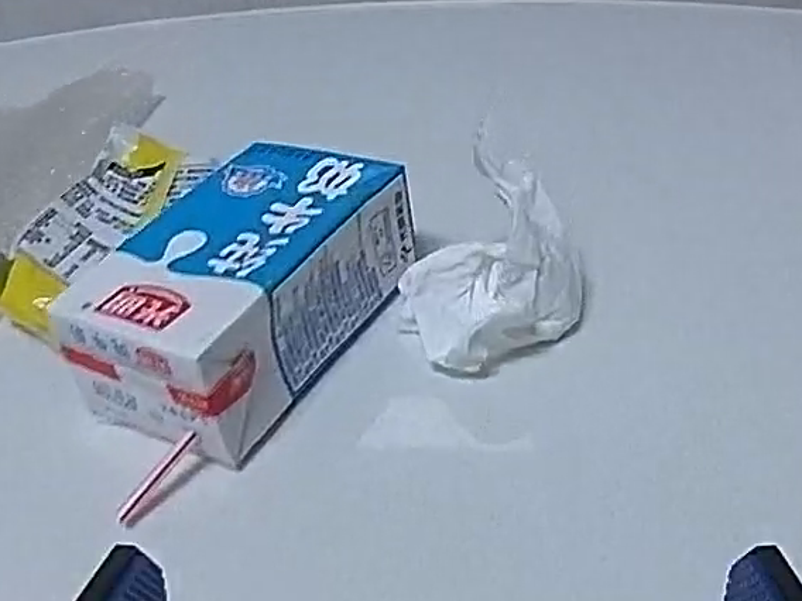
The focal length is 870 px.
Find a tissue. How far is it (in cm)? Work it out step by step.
Position in the image: (475, 301)
Opposite edges: (455, 244), (580, 312)
Apparent span = √((580 - 455)² + (312 - 244)²) = 142 px
Actual span ≈ 4.5 cm
Depth = focal length · actual span / apparent span = 870 · 4.5 / 142 = 27.6 cm
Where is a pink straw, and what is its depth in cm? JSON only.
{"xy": [185, 446], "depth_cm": 23.0}
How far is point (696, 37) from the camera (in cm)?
47.8
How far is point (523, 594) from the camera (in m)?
0.203
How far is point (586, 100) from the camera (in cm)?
41.2
